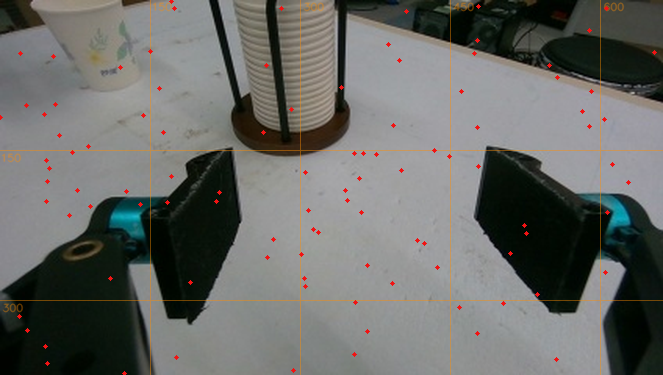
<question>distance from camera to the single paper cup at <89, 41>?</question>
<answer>Around 31.6 cm</answer>
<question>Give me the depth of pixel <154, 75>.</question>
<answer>Around 38.0 cm</answer>
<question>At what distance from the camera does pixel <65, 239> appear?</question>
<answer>Around 21.5 cm</answer>
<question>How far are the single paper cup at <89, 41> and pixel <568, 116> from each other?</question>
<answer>Around 46.0 cm</answer>
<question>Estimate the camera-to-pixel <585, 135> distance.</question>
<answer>Around 30.4 cm</answer>
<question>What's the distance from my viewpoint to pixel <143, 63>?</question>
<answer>Around 40.1 cm</answer>
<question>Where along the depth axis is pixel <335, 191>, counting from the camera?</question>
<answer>Around 24.9 cm</answer>
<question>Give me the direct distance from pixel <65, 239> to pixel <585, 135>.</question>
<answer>Around 41.7 cm</answer>
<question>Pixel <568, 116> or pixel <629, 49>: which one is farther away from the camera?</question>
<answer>Pixel <629, 49></answer>
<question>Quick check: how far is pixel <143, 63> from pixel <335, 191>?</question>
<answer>Around 31.2 cm</answer>
